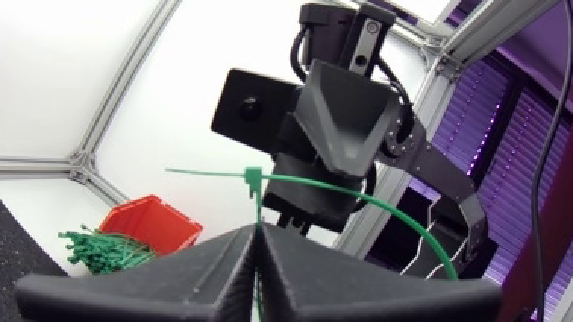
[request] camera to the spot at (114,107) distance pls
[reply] approx. 85.3 cm
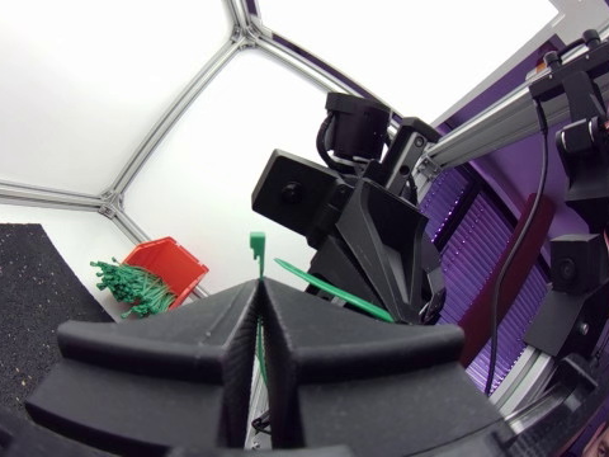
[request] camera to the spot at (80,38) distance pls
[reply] approx. 33.9 cm
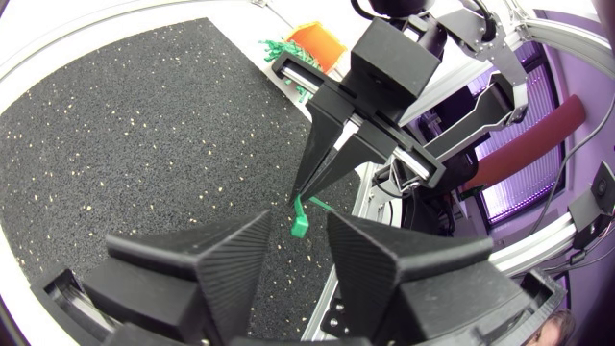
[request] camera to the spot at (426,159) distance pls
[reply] approx. 14.9 cm
